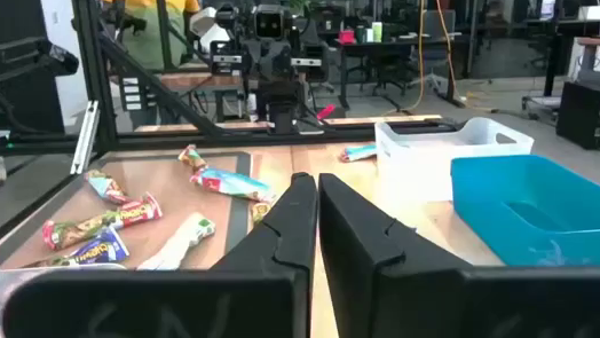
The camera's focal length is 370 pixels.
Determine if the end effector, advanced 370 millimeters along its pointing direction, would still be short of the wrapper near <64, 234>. No.
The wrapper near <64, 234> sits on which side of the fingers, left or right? My answer: left.
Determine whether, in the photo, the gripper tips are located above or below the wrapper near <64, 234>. The gripper tips appear above the wrapper near <64, 234> in the photo.
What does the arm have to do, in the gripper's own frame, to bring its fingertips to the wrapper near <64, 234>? Move 271 millimeters to the left, 210 millimeters down and 265 millimeters forward.
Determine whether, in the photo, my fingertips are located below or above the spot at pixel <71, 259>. The fingertips appear above the spot at pixel <71, 259> in the photo.
